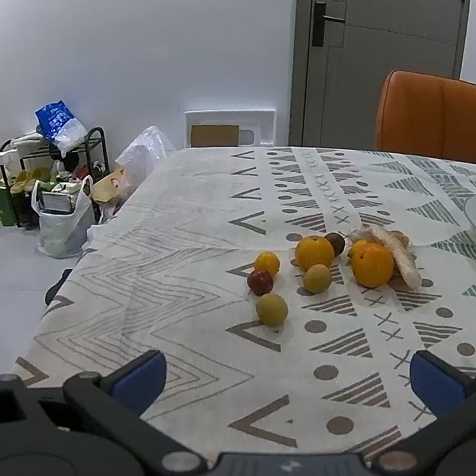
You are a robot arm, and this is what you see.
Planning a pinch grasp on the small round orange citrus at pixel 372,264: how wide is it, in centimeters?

Roughly 4.1 centimeters

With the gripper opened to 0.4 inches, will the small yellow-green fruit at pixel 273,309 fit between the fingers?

No

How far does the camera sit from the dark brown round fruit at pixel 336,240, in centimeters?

Roughly 38.4 centimeters

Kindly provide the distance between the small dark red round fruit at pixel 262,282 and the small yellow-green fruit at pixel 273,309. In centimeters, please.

Roughly 4.0 centimeters

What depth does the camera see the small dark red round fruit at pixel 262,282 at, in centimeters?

Roughly 32.9 centimeters

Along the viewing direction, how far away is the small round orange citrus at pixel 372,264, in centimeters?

Roughly 33.9 centimeters

